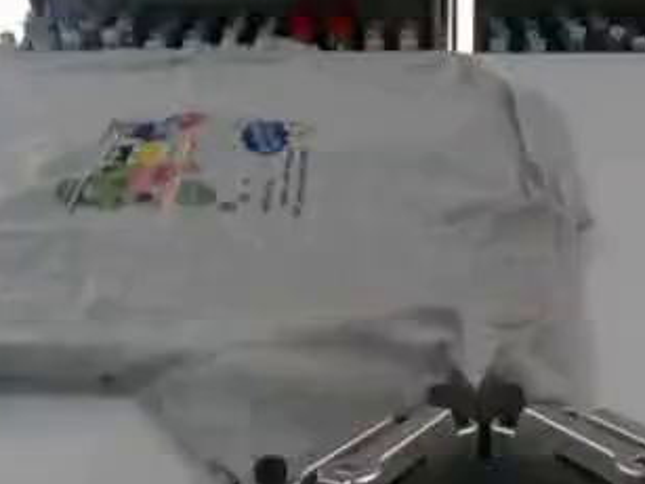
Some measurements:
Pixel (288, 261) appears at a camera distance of 0.380 m.
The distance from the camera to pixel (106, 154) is 0.507 m.
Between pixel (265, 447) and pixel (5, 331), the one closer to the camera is pixel (265, 447).
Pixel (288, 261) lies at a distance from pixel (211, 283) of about 0.041 m.
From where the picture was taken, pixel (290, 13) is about 1.497 m away.
